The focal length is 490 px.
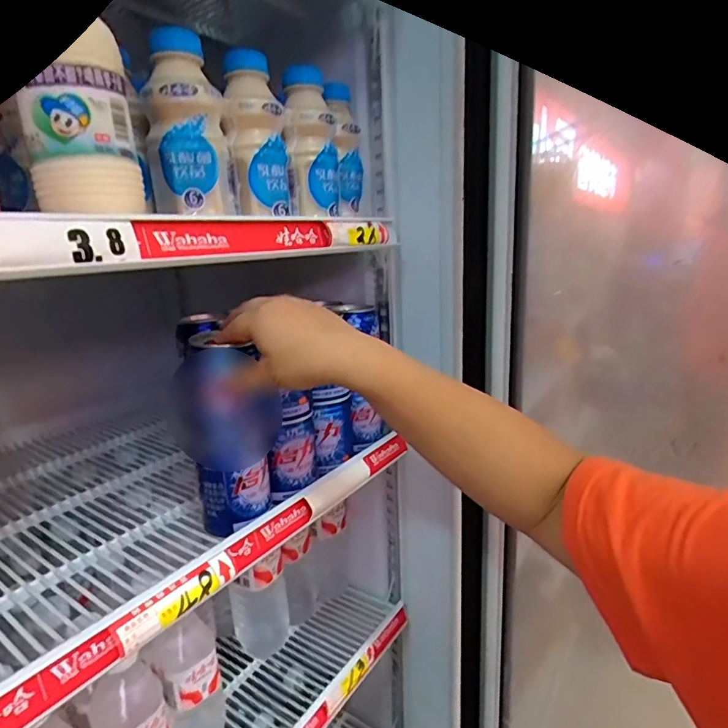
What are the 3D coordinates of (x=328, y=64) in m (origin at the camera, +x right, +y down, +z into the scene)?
(-0.042, -0.355, 0.581)

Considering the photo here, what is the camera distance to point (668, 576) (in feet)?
0.853

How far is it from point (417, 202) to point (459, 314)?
0.134 metres

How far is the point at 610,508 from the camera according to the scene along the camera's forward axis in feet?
0.992

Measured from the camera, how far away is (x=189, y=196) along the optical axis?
39.7 cm

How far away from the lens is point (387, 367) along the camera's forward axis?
34.4 cm

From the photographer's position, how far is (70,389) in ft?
2.809

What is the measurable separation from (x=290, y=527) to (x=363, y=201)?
374mm

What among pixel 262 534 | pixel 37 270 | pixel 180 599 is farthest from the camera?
pixel 262 534

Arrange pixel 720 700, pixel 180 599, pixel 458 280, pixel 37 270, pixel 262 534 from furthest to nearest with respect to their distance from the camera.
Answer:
pixel 458 280 > pixel 262 534 > pixel 180 599 > pixel 37 270 > pixel 720 700

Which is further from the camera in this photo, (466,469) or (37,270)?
(466,469)

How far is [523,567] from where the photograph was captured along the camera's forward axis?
1.923ft

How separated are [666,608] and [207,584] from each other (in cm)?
30.7

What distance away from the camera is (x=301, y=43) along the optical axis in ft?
1.914

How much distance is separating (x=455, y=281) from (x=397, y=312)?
86mm

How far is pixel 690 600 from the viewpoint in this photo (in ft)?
0.805

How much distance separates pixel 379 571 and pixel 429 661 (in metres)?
0.142

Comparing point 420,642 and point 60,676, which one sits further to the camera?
point 420,642

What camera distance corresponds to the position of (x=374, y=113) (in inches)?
22.50

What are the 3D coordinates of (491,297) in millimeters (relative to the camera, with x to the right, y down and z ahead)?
(137, -71, 527)

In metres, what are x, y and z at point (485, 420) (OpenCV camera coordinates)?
(0.087, 0.040, 0.352)

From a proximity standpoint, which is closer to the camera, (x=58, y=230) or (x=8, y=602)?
(x=58, y=230)

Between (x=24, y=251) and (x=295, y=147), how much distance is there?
295 millimetres
